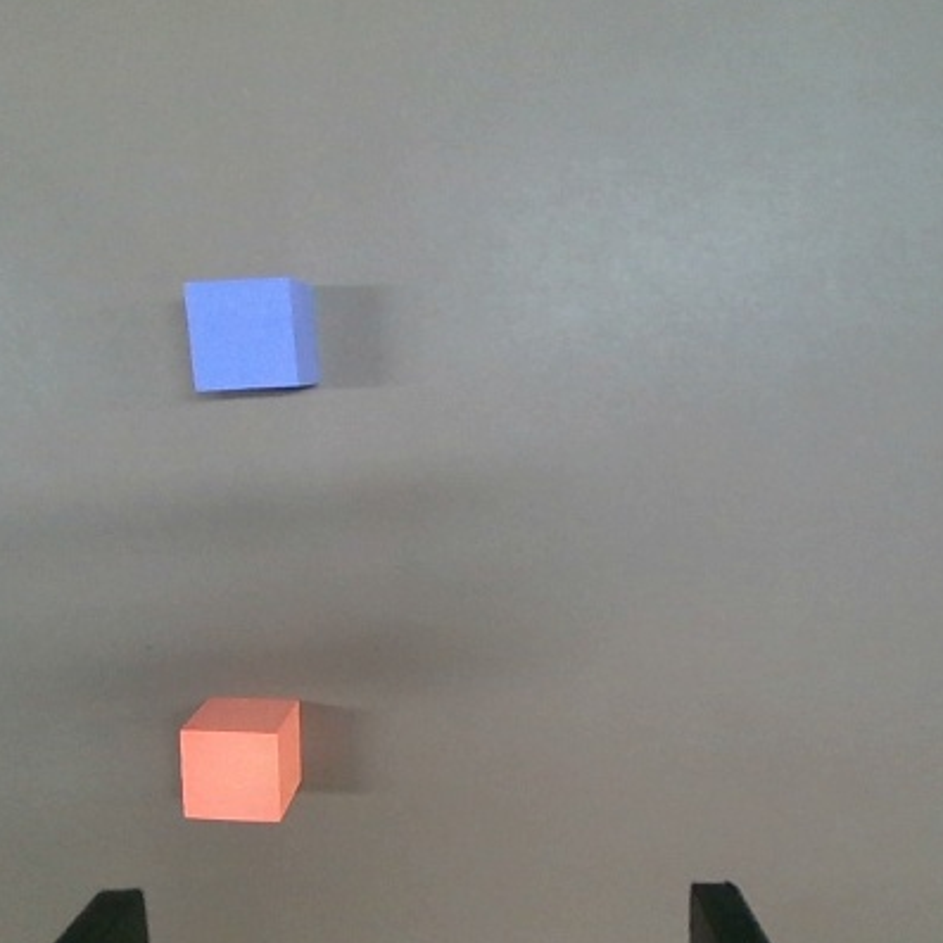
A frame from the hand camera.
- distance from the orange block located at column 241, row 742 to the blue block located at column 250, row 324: 9.9 inches
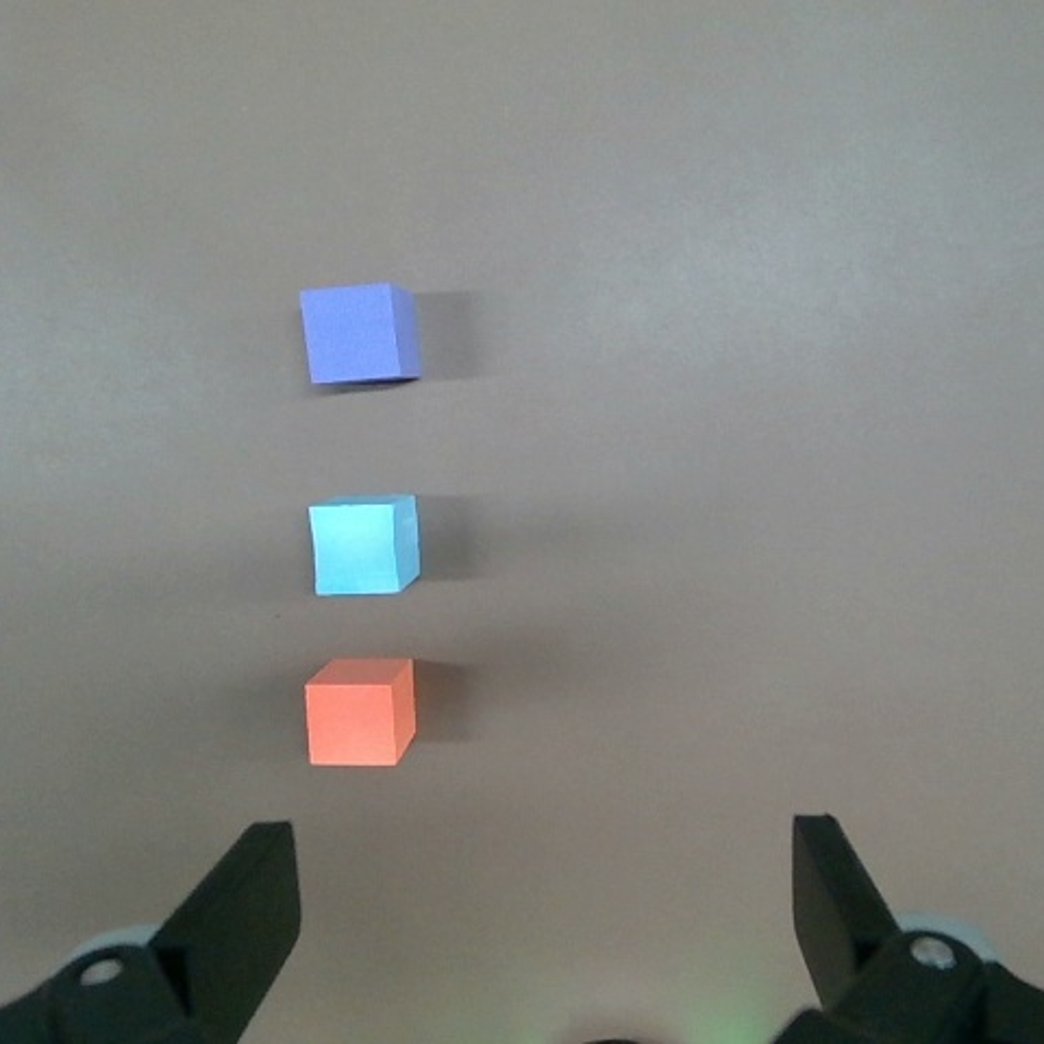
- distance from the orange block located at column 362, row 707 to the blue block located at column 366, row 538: 4.8 inches
